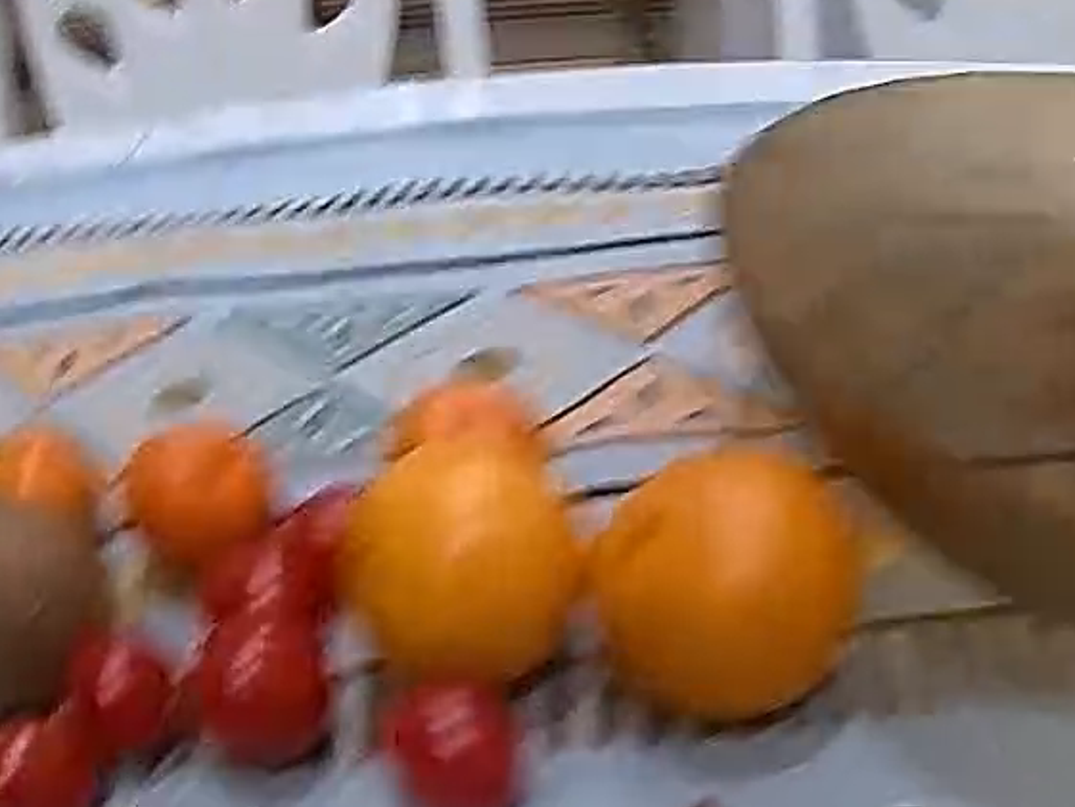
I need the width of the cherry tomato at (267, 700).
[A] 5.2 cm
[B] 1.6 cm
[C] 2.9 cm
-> [C] 2.9 cm
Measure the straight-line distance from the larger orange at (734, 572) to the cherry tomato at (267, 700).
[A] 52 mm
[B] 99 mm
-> [B] 99 mm
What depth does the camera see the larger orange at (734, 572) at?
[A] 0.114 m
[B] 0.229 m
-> [B] 0.229 m
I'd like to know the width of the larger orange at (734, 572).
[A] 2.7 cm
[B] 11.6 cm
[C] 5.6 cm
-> [C] 5.6 cm
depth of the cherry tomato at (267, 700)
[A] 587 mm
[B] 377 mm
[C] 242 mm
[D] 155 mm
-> [C] 242 mm
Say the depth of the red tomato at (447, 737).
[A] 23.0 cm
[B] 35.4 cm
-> [A] 23.0 cm
